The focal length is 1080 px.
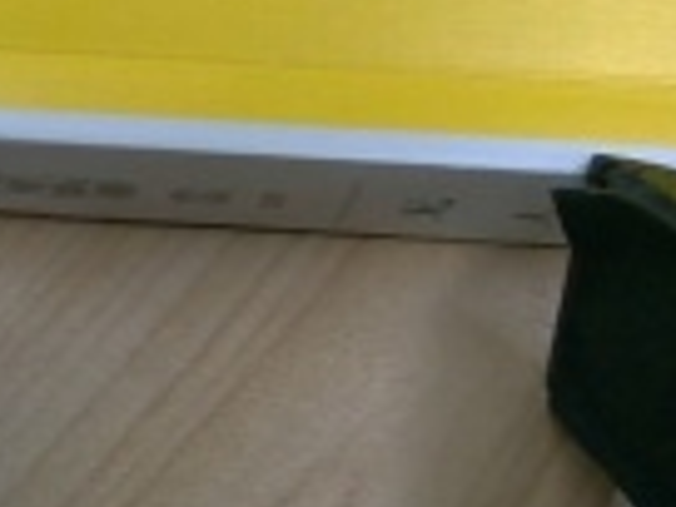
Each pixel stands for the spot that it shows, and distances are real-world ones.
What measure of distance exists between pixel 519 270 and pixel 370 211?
0.017 m

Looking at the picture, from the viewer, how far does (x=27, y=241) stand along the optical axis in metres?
0.104

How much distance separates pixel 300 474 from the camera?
0.101 meters

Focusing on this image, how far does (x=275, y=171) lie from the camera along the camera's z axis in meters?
0.100

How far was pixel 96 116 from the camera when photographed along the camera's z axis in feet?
0.309

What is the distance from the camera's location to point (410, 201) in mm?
106

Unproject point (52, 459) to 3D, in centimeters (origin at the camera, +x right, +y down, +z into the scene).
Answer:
(-2.6, 1.9, 9.6)

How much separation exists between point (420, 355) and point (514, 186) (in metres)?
0.019

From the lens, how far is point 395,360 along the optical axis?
0.107 meters

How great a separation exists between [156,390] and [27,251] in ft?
0.062

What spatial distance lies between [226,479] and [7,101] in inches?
1.55

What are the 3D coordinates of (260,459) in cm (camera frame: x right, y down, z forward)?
(-0.7, 1.9, 10.0)

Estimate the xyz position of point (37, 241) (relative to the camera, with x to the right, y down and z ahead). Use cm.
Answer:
(-3.0, -0.1, 10.4)

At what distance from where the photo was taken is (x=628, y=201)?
0.089m

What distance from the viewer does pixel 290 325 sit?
10.6cm

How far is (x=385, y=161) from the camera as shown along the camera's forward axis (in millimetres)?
99

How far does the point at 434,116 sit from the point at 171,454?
39mm
